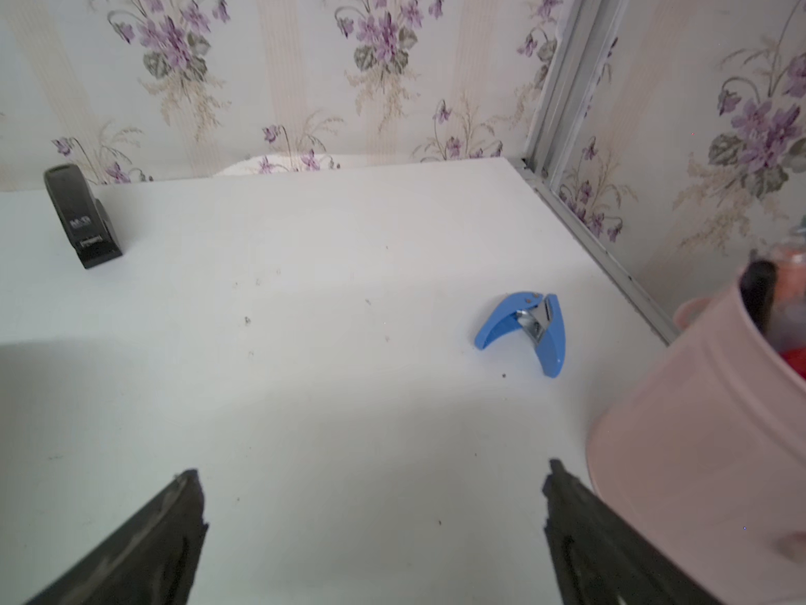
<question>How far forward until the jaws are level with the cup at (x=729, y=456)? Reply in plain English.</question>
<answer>0.9 in.</answer>
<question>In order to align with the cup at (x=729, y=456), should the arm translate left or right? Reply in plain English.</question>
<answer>Going by the photo, right.</answer>
